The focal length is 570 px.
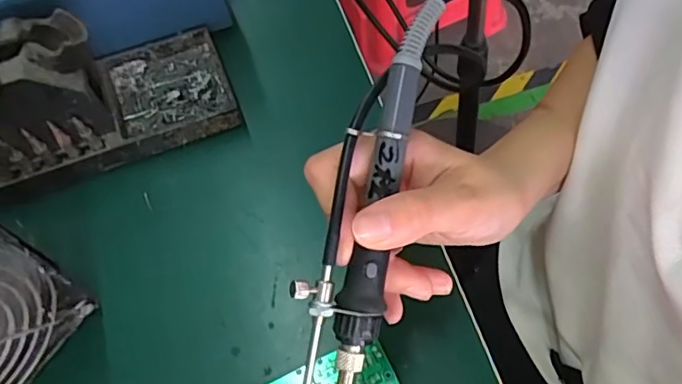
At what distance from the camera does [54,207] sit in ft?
1.124

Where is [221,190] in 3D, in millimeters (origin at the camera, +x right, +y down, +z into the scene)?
(-69, 0, 346)

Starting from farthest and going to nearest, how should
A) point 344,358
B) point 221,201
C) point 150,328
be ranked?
1. point 221,201
2. point 150,328
3. point 344,358

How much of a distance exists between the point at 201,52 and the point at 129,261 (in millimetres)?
150

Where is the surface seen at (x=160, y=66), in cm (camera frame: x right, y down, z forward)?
(-11.5, -8.0, 38.8)

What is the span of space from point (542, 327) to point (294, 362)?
225 millimetres

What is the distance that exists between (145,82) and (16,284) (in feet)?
0.545

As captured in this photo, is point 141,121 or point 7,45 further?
point 141,121

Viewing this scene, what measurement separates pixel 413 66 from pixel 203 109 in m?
0.172

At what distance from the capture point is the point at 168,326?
30.0cm

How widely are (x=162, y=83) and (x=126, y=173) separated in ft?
0.215

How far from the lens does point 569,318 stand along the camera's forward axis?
35.7 cm

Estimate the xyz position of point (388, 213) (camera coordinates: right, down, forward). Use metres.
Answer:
(0.020, 0.009, 0.226)

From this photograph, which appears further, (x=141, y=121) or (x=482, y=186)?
(x=141, y=121)

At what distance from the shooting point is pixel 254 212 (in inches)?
13.18

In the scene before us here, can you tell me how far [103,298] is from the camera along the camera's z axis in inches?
12.15

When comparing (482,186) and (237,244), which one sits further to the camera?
(237,244)

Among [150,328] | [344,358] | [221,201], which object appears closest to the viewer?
[344,358]

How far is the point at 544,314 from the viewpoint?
416mm

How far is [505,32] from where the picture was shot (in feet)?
4.592

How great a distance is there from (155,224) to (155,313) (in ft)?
0.178

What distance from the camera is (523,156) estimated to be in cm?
29.9

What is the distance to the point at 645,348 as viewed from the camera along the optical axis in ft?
0.895
